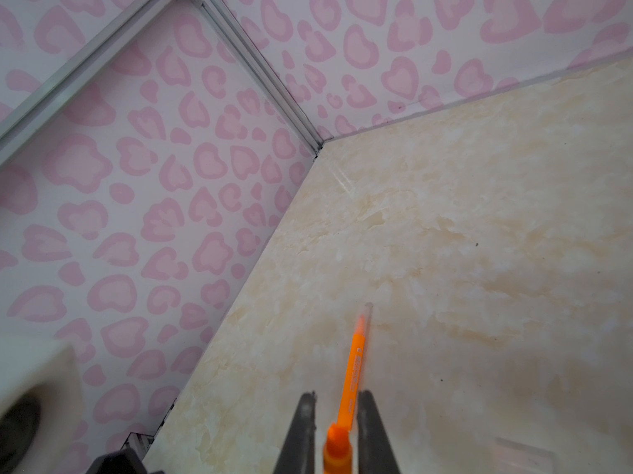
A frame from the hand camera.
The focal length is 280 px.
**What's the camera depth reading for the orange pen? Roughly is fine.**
12 inches

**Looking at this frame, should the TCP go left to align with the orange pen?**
no

